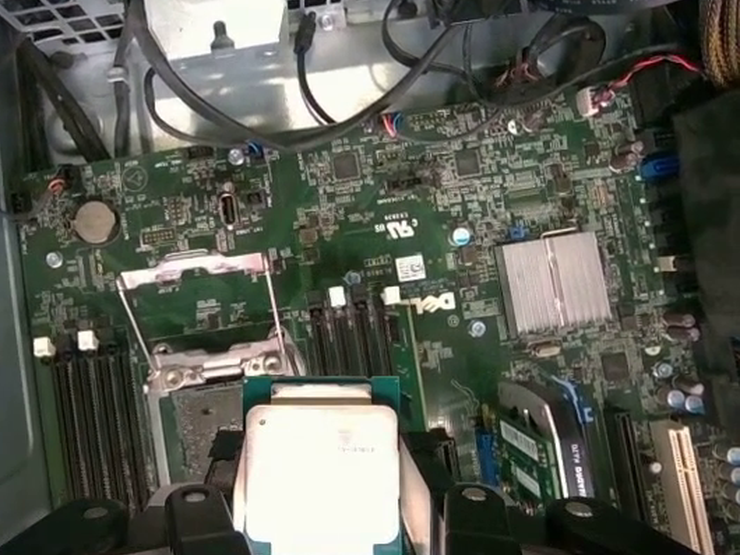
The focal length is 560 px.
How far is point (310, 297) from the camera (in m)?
0.247
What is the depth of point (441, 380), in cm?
26.0
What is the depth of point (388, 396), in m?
0.160
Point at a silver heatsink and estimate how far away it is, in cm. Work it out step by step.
Position in the image: (552, 276)
Opposite edges: (505, 292), (604, 274)
Size in the image = sqrt((604 - 505)**2 + (292 - 274)**2) = 101 px
Actual size ~ 4.7 cm
Distance from the camera = focal length * actual size / size in the image = 560 * 4.7 / 101 = 26.1 cm
